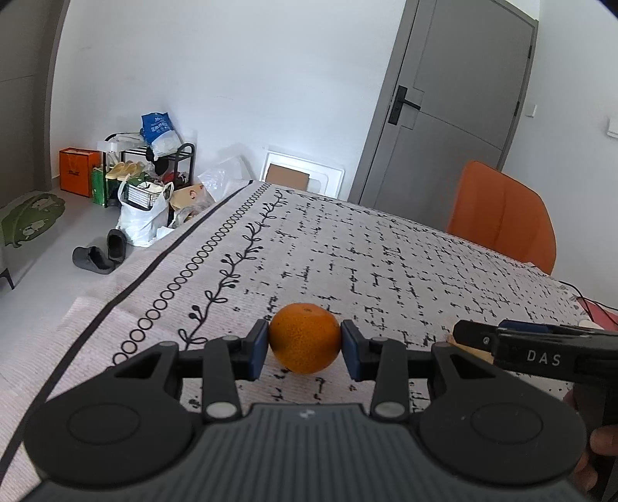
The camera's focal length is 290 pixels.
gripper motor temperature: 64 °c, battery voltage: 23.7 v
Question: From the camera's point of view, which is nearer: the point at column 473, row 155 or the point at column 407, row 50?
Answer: The point at column 407, row 50.

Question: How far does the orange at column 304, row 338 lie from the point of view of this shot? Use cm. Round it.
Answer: Close to 13 cm.

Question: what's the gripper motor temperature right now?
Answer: the gripper motor is at 64 °c.

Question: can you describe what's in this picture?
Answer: a black gripper is holding a round orange fruit over a table with a patterned cloth, with an orange chair, a grey door and a pile of bags and boxes in the background.

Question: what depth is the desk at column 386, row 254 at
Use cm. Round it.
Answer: Close to 34 cm.

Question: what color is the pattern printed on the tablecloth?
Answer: black

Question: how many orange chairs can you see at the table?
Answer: there is one orange chair.

